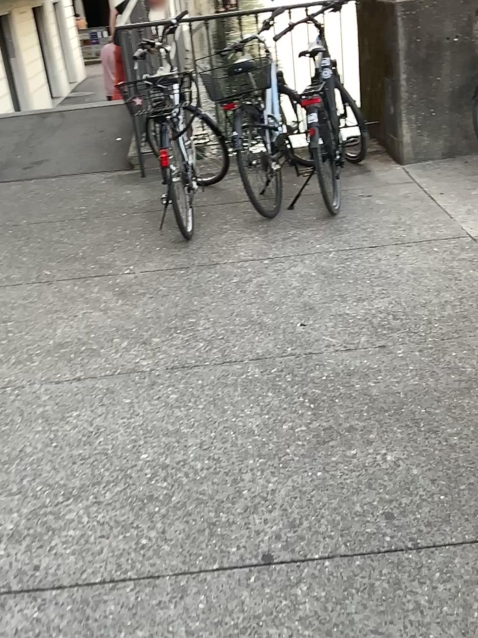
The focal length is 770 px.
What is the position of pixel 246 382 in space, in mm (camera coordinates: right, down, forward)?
(27, 235, 2907)

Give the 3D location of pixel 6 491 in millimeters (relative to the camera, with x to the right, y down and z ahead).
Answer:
(-722, 533, 2421)

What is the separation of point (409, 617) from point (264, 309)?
1820 mm

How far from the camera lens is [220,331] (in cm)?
332

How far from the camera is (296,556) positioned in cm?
206

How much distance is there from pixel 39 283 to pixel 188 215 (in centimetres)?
98

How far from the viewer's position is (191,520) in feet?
7.31

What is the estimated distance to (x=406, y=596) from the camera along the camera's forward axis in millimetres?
1906

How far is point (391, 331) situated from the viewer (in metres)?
3.17

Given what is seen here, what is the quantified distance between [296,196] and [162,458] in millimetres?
2759

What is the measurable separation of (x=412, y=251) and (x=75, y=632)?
105 inches

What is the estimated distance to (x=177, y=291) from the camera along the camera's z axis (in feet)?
12.4

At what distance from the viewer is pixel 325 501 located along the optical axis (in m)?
2.25

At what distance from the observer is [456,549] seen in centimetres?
203

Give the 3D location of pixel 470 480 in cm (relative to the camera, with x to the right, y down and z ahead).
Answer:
(67, 47, 228)

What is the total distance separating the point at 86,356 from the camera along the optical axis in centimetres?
323

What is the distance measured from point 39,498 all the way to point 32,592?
39 cm

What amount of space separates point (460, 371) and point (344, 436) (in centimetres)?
58
